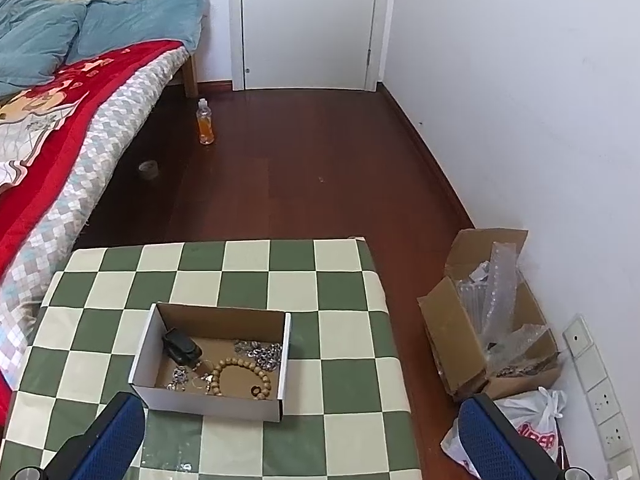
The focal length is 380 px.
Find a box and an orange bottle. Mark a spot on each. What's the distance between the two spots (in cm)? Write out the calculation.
Box: pixel (212, 329), depth: about 50.9 cm
Orange bottle: pixel (206, 134), depth: about 171.4 cm
Gap across the image: about 87.4 cm
Depth gap = 171.4 - 50.9 = 120.5 cm
Distance = sqrt(gap across the image^2 + depth gap^2) = sqrt(87.4^2 + 120.5^2) = 148.9 cm
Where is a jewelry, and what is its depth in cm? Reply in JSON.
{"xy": [226, 362], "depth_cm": 50.0}
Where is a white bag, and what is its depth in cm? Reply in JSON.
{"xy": [534, 412], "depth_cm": 70.0}
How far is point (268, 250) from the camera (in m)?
0.648
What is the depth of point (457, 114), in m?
1.308
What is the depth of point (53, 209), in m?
0.701
